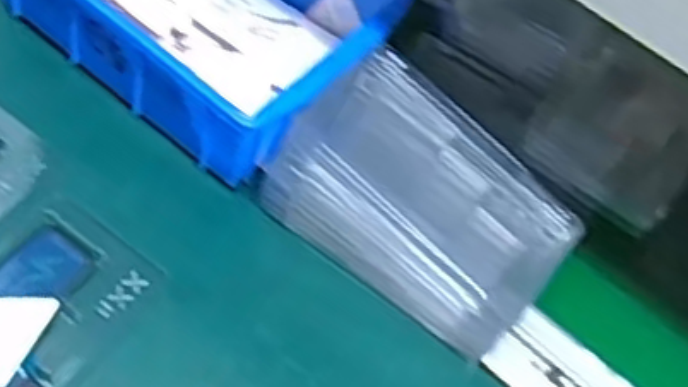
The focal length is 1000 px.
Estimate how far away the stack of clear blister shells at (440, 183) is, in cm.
47.3
